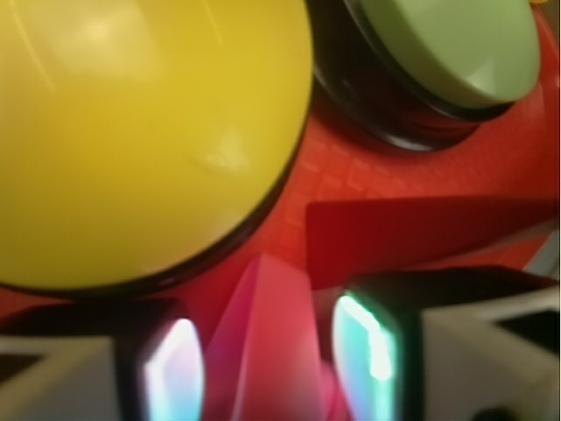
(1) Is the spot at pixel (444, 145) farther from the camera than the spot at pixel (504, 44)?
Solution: Yes
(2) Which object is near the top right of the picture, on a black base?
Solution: A pale green button
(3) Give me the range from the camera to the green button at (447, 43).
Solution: It's about 57 millimetres away.
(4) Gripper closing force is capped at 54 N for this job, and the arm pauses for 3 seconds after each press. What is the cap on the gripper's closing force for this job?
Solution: The closing force is capped at 54 N.
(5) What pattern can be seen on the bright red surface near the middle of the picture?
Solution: A grid of small squares
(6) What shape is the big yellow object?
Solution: It is rounded, like a smooth dome.
